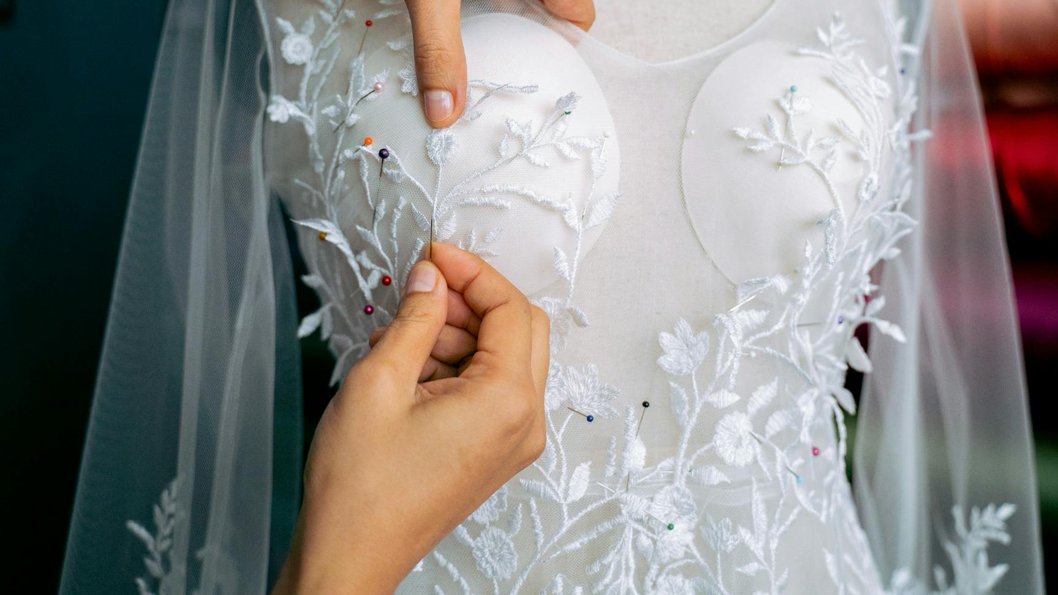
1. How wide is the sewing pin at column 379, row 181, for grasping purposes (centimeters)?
0.3 cm
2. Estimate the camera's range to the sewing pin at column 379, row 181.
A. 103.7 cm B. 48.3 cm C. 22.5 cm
B
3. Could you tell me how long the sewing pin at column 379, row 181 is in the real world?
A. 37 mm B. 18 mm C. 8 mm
A
